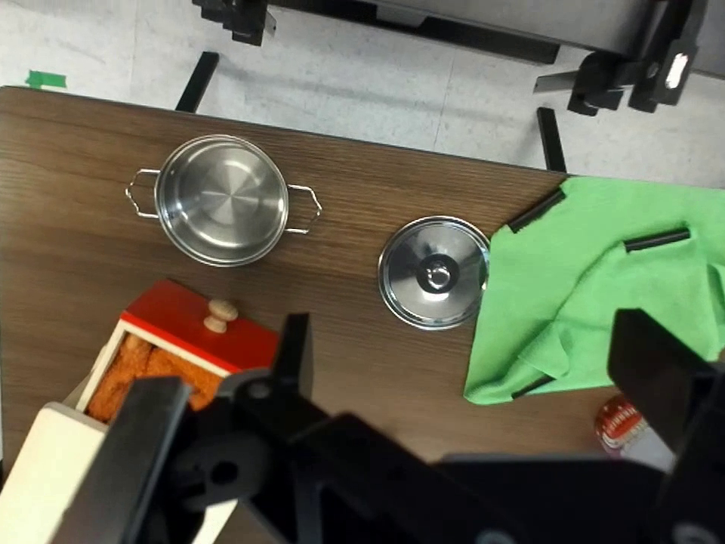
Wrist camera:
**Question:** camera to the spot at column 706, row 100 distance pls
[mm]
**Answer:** Around 1032 millimeters.

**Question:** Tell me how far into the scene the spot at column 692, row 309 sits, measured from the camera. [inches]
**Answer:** 16.4 inches or so.

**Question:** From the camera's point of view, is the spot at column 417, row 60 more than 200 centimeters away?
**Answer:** no

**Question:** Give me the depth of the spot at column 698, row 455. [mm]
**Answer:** Looks like 89 millimeters.

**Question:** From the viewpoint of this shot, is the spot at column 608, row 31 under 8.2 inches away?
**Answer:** no

